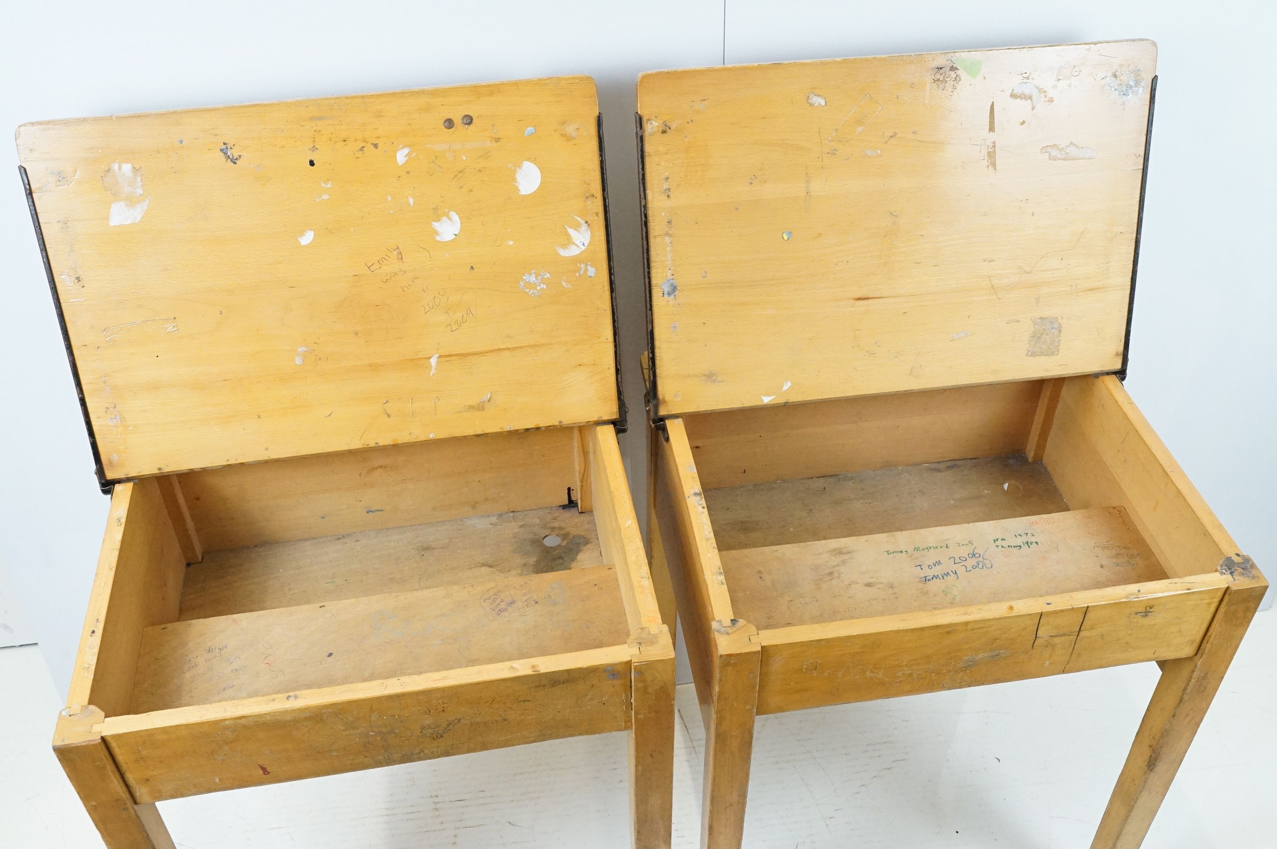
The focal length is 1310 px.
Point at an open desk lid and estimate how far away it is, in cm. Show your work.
Location: (330, 271)
Edges: (54, 286), (606, 256)
Size in pixels = √((606 - 54)² + (286 - 256)²) = 553 px
True size ≈ 60.0 cm
Distance = focal length × true size / size in pixels = 1310 × 60.0 / 553 = 142.1 cm
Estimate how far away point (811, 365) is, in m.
1.527
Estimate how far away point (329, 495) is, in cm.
159.0
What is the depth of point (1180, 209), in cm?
168.4
